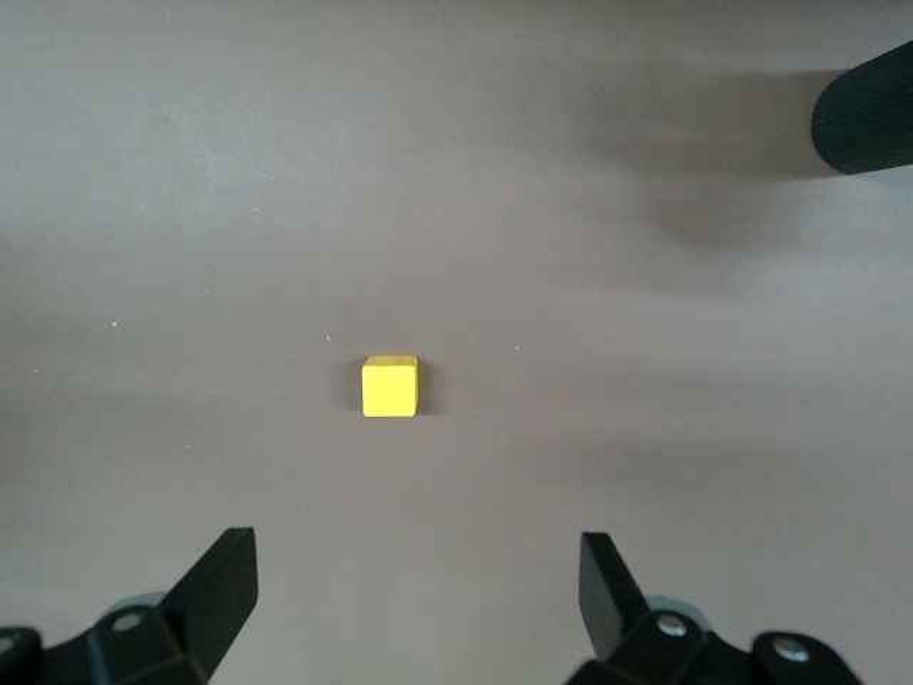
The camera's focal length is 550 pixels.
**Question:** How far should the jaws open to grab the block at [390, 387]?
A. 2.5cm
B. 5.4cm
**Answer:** B

